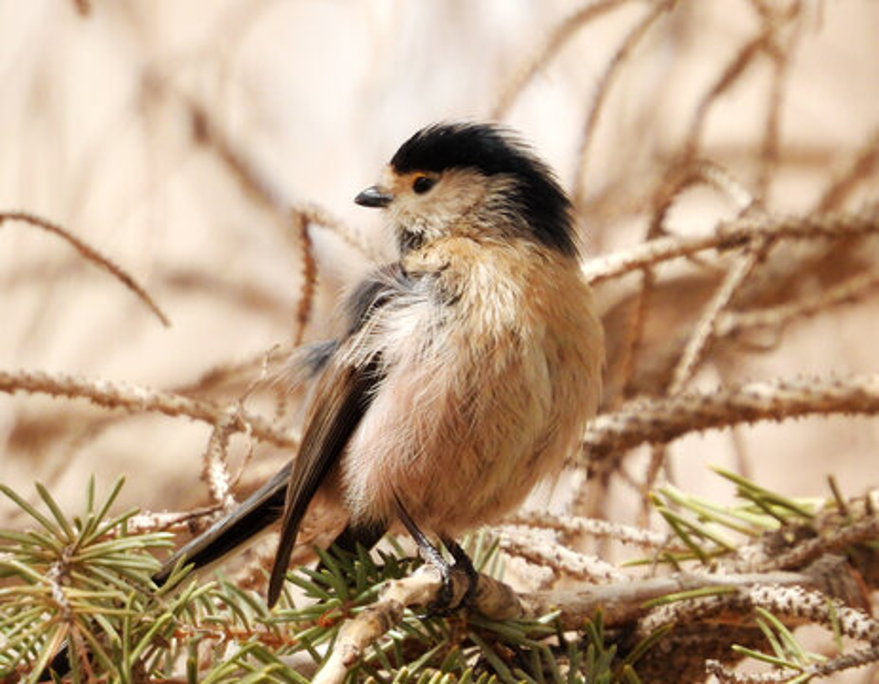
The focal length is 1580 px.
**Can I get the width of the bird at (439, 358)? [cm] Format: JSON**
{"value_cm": 3.8}

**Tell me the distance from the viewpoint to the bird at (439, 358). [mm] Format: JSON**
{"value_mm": 215}

